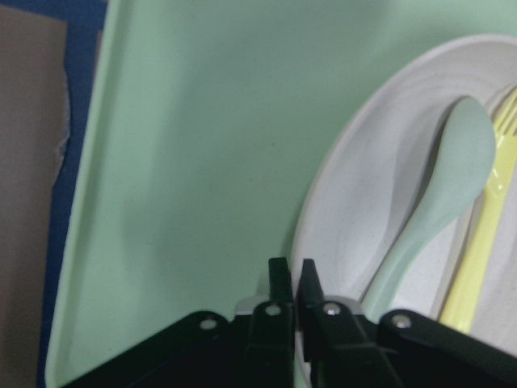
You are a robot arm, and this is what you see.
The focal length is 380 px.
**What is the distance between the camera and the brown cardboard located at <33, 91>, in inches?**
About 5.3 inches from the camera.

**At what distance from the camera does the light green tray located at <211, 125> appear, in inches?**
6.1 inches from the camera.

